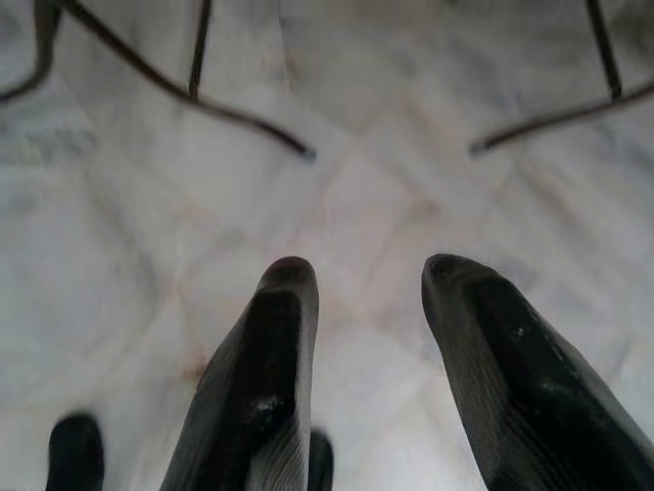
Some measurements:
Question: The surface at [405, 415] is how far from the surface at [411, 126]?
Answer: It's about 21.7 in.

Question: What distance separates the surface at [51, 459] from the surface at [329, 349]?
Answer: Around 17.1 in.

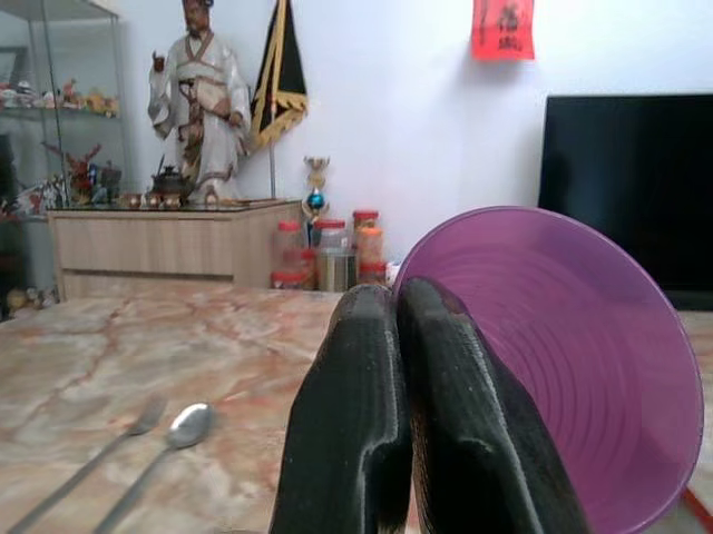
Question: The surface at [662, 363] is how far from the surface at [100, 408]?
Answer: It's about 22.4 in.

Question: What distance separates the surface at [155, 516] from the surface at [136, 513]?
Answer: Around 0.7 in.

